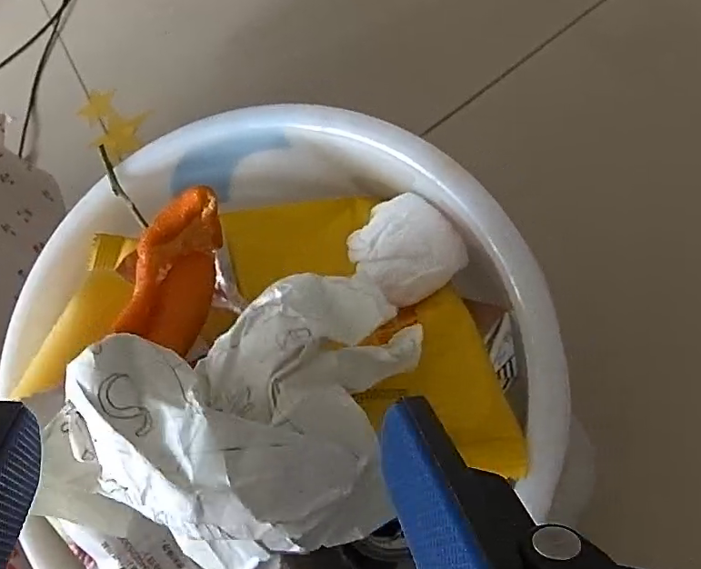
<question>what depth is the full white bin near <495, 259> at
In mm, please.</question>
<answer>~192 mm</answer>
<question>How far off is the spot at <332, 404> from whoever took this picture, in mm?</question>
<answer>~158 mm</answer>
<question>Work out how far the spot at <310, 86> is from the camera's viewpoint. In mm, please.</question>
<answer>~603 mm</answer>
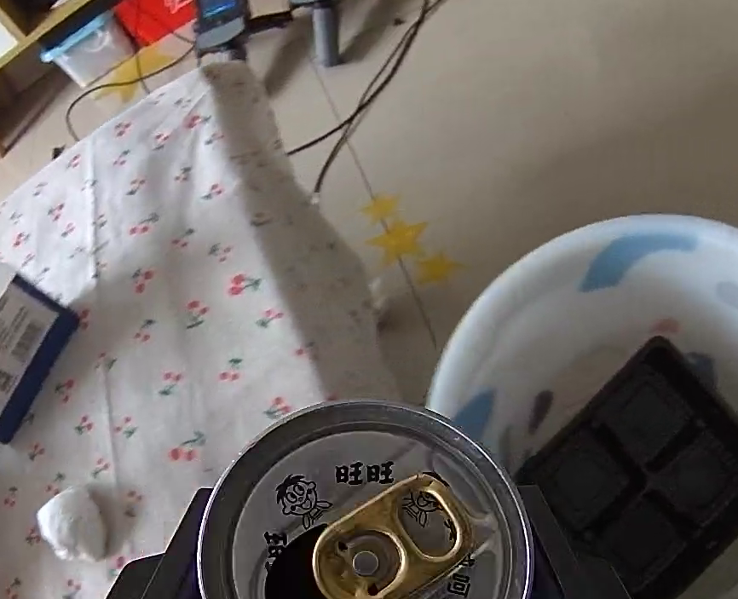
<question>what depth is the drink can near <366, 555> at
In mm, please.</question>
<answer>~83 mm</answer>
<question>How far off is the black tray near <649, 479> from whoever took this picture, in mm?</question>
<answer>~323 mm</answer>
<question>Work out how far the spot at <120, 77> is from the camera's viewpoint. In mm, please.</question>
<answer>~1157 mm</answer>
